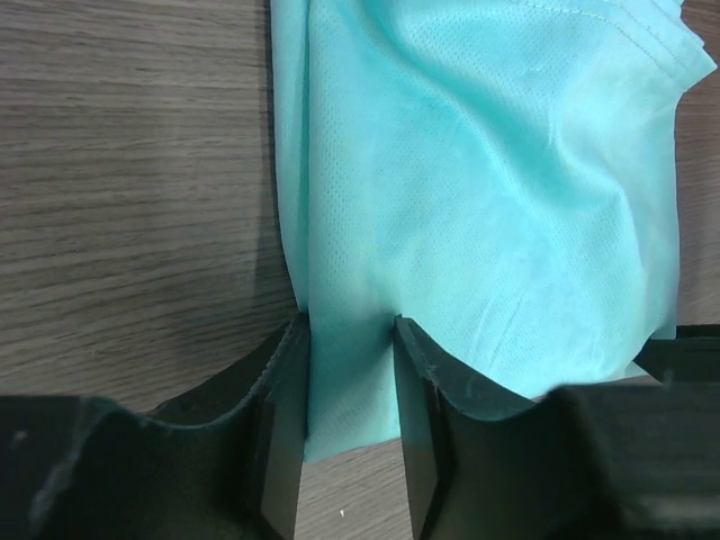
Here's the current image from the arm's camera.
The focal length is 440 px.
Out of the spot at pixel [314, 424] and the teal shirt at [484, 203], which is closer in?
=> spot at pixel [314, 424]
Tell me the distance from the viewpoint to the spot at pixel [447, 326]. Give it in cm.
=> 16.6
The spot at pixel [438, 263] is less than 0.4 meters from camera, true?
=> yes
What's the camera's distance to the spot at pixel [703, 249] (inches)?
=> 12.4
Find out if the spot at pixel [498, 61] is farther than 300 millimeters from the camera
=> no
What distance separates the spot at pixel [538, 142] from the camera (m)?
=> 0.160
